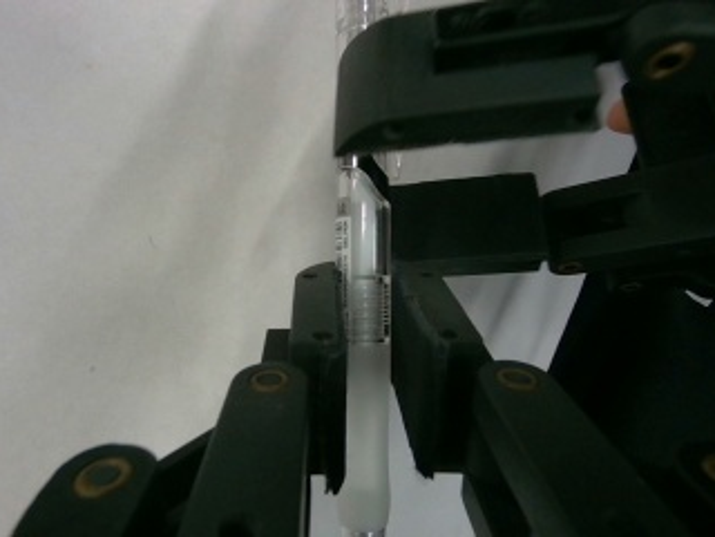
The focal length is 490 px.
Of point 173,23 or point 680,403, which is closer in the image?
point 173,23

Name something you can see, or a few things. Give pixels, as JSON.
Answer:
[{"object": "clear pen", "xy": [365, 336]}]

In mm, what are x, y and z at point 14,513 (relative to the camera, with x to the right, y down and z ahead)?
(-99, 71, 132)

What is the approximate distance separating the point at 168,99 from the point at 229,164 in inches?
1.08

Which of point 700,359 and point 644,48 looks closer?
point 644,48

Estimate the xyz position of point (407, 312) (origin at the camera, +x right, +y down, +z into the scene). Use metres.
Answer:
(0.008, 0.008, 0.085)

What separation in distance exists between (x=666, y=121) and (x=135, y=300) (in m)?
0.15

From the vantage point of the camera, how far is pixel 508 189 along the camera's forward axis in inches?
4.96

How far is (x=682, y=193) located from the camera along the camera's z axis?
117 millimetres

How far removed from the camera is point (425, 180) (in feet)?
0.57

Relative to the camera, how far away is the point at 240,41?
6.11 inches

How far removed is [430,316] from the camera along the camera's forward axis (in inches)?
3.14

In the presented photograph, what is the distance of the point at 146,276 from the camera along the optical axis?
14.5 centimetres

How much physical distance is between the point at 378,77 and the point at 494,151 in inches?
4.94

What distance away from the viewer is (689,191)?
4.57 inches

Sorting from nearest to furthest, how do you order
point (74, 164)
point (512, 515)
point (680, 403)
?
point (512, 515), point (74, 164), point (680, 403)

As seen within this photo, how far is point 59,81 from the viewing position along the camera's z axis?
0.455 ft

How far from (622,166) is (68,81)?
201 mm
